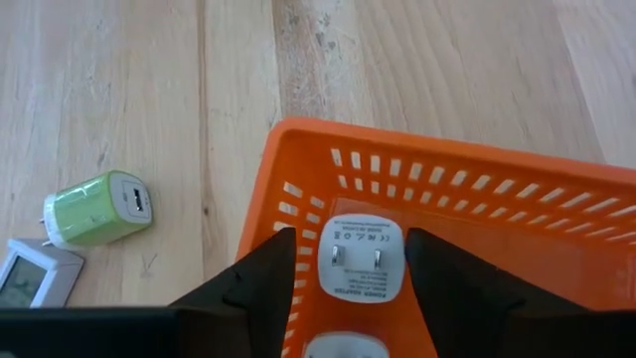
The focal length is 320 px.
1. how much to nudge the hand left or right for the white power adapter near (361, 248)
Right: 0.4 cm
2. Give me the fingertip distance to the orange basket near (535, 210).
6.6 cm
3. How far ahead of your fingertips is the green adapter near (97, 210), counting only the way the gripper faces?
3.1 cm
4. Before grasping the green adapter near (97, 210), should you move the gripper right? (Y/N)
N
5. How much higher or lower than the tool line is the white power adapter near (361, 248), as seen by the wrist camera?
Down: 0.4 cm
